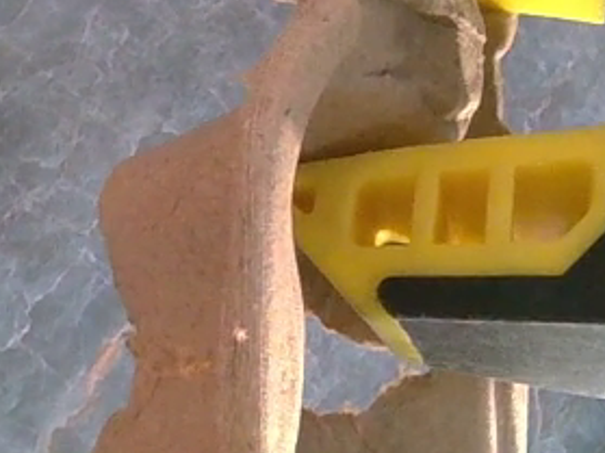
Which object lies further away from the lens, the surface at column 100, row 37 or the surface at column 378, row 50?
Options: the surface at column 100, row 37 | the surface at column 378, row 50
the surface at column 100, row 37
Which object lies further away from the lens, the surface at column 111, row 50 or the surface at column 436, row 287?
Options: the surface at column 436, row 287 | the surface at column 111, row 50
the surface at column 111, row 50
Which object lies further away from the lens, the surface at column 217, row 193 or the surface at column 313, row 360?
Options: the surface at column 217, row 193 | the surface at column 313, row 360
the surface at column 313, row 360
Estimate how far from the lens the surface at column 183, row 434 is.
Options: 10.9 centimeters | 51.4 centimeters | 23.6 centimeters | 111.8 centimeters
10.9 centimeters
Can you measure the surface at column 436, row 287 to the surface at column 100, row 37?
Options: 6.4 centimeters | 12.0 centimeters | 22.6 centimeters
22.6 centimeters
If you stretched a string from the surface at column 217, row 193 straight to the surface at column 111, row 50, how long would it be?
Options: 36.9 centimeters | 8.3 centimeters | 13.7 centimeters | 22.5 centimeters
22.5 centimeters
